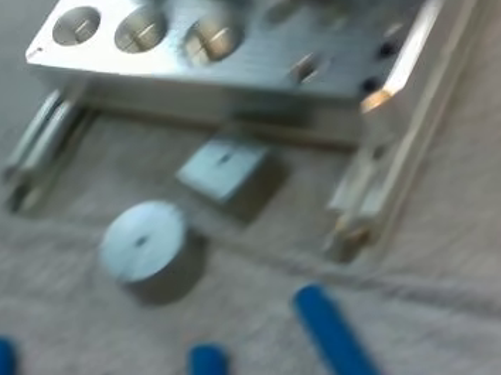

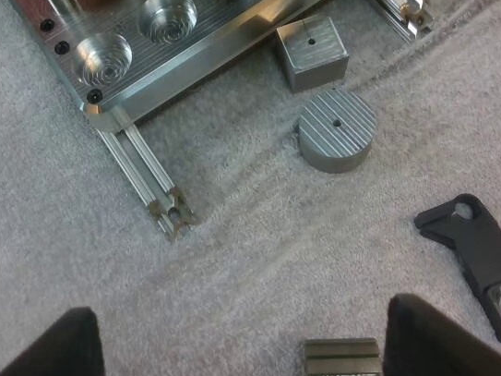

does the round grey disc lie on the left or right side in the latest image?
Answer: right
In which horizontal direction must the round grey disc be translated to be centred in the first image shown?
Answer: right
